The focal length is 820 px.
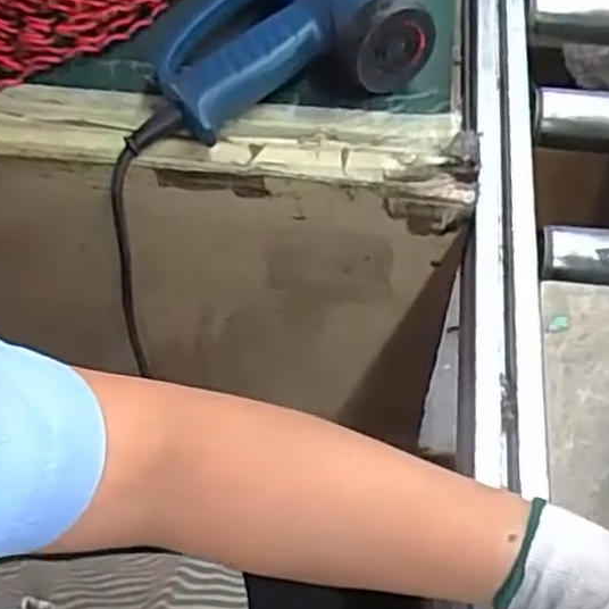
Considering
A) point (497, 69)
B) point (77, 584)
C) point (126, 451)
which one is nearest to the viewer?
point (126, 451)

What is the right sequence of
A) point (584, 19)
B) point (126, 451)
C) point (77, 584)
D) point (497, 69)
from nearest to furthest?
point (126, 451), point (77, 584), point (497, 69), point (584, 19)

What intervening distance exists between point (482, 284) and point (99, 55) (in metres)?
0.339

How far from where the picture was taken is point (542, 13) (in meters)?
0.743

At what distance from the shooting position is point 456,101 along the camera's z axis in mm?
584

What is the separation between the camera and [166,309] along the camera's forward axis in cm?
68.4

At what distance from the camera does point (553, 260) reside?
0.553 m

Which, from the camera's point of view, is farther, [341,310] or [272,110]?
[341,310]

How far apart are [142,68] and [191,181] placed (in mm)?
117

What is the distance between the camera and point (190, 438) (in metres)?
0.355

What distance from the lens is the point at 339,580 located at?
0.365 metres

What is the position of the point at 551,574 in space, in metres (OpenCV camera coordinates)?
(0.098, 0.107, 0.321)

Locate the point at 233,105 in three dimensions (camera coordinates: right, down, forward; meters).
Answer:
(-0.049, -0.139, 0.574)

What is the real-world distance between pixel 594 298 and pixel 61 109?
387 mm

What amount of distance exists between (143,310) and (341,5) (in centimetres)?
29.0

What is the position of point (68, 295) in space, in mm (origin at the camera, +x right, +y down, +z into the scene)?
(-189, -7, 667)

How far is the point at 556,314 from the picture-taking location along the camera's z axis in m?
0.493

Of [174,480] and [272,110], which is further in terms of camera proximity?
[272,110]

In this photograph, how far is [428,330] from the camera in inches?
25.40

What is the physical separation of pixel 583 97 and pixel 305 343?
298mm

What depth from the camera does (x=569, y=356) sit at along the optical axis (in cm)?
47.4

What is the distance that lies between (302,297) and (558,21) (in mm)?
355

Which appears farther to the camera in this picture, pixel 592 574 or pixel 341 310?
pixel 341 310
